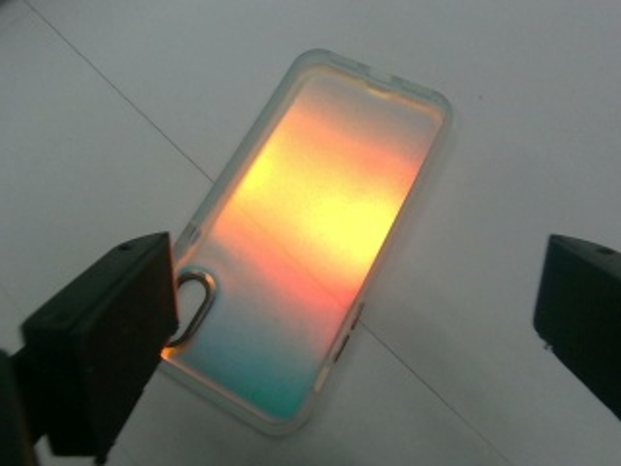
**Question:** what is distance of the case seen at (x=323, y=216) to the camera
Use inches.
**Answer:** Roughly 6.8 in from the viewpoint.

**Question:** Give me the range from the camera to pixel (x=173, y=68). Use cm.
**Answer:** It's 20.1 cm away.

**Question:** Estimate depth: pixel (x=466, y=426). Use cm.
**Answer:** It's 14.5 cm away.

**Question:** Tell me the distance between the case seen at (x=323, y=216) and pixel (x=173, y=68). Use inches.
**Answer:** roughly 4.1 in

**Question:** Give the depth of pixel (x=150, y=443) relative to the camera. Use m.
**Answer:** It's roughly 0.152 m from the lens.

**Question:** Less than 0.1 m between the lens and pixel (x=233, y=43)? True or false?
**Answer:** False.

